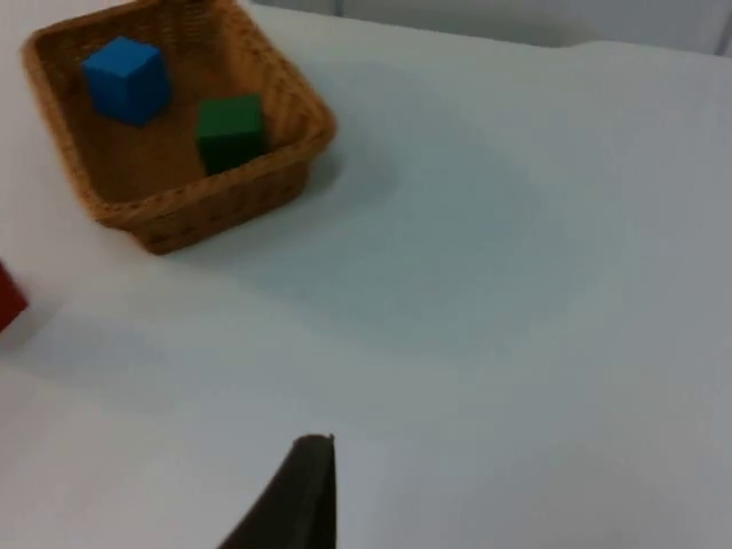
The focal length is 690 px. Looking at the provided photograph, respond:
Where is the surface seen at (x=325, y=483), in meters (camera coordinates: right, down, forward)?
(-0.006, 0.027, 0.098)

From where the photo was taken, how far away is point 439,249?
0.530m

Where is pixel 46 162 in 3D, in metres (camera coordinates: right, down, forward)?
(-0.279, -0.115, 0.618)

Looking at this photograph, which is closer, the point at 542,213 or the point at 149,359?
the point at 149,359

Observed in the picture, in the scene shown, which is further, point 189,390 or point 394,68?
point 394,68

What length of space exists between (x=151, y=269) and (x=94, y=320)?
0.058 m

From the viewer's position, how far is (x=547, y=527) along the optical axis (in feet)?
1.282

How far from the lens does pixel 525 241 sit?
0.532 meters

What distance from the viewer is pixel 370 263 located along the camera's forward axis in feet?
1.719

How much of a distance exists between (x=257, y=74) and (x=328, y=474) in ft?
1.853

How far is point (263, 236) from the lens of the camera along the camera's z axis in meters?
0.547

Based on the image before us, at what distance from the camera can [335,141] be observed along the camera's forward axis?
62.1 centimetres

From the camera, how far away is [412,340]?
47.7cm

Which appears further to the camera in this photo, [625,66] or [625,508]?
[625,66]

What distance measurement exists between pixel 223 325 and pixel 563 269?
249 millimetres

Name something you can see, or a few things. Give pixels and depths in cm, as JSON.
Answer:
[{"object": "basket", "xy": [217, 206], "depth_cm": 52.0}]

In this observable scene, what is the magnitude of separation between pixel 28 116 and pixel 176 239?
25.6 centimetres

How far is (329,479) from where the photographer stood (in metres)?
0.102
